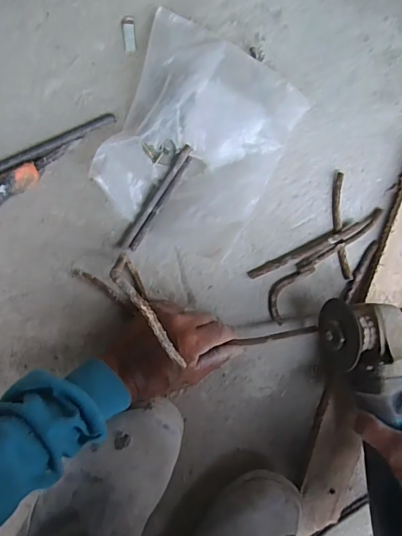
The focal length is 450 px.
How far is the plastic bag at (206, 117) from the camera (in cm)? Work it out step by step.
Edge pixels: (251, 55), (154, 236)
Real size ≈ 20.2 cm
Apparent size = √((251 − 154)² + (236 − 55)²) = 205 px
Distance = focal length × real size ÷ apparent size = 450 × 20.2 ÷ 205 = 44.3 cm
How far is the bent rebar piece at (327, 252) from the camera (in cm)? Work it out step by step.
Edge pixels: (377, 208), (271, 319)
Real size ≈ 16.5 cm
Apparent size = √((377 − 271)² + (319 − 208)²) = 153 px
Distance = focal length × real size ÷ apparent size = 450 × 16.5 ÷ 153 = 48.5 cm
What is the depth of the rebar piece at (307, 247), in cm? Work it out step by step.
Edge pixels: (248, 277), (355, 224)
Real size ≈ 12.8 cm
Apparent size = √((355 − 248)² + (277 − 224)²) = 119 px
Distance = focal length × real size ÷ apparent size = 450 × 12.8 ÷ 119 = 48.4 cm
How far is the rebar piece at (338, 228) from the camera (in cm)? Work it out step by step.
Edge pixels: (336, 171), (345, 279)
Real size ≈ 11.8 cm
Apparent size = √((345 − 336)² + (279 − 171)²) = 108 px
Distance = focal length × real size ÷ apparent size = 450 × 11.8 ÷ 108 = 49.2 cm
